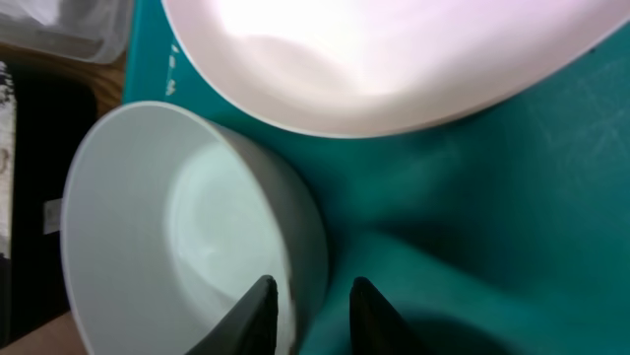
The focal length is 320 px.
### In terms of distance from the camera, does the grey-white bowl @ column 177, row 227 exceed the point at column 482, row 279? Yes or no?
Yes

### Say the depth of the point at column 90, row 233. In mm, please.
143 mm

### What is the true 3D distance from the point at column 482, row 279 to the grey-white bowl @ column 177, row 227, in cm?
14.1 cm

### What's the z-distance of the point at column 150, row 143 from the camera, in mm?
139 mm

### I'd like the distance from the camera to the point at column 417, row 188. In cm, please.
11.5 cm

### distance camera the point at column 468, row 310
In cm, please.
11.0 cm

